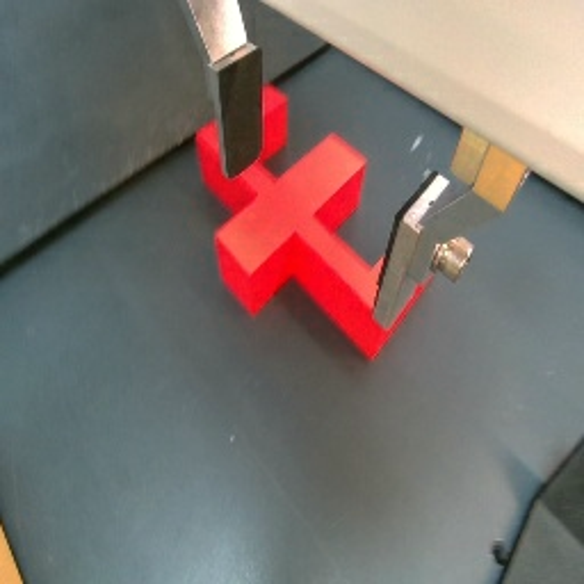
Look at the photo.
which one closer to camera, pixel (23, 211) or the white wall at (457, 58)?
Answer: the white wall at (457, 58)
